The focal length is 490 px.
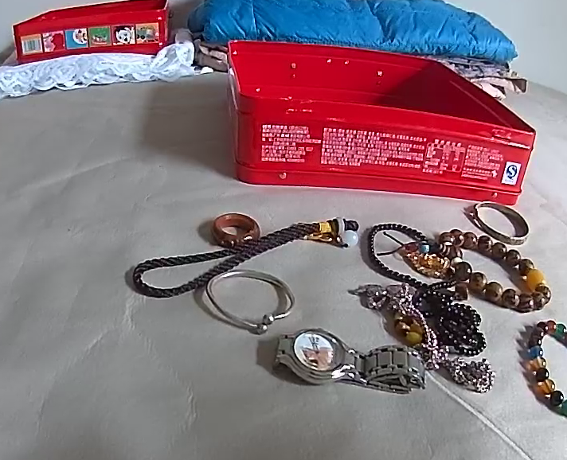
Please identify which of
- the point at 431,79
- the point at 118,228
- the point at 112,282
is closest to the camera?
the point at 112,282

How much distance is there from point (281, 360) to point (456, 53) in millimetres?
622

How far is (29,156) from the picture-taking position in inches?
15.71

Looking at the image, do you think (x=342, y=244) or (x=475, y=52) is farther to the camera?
(x=475, y=52)

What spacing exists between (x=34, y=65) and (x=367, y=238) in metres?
0.527

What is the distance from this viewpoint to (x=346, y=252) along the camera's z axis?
0.993ft

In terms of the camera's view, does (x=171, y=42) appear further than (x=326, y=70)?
Yes

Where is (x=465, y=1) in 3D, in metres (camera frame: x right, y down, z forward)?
(0.403, -0.498, 0.910)

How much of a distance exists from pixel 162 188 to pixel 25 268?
121 mm

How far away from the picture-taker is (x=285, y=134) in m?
0.350

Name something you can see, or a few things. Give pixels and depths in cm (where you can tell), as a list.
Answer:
- silver watch [350,361]: 22.1 cm
- multicolour bead bracelet [565,369]
- open red tin box [374,122]: 35.1 cm
- smaller red tin lid [91,31]: 63.8 cm

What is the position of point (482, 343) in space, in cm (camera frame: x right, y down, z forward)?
(10.9, 5.4, 24.5)

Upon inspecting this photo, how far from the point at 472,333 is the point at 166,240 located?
186mm

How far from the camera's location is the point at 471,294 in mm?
282

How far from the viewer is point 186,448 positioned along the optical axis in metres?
0.174

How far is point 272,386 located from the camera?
0.680ft

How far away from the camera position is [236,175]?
37.6 centimetres

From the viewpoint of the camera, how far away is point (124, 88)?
57.8 cm
